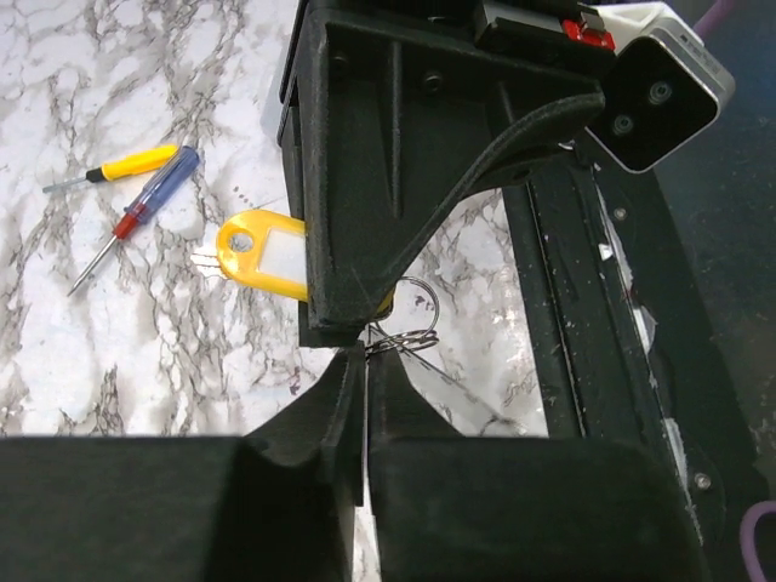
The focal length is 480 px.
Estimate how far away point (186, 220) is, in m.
0.488
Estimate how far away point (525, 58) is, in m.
0.144
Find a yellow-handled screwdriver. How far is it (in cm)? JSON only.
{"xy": [127, 164], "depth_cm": 50.2}
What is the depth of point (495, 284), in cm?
43.8
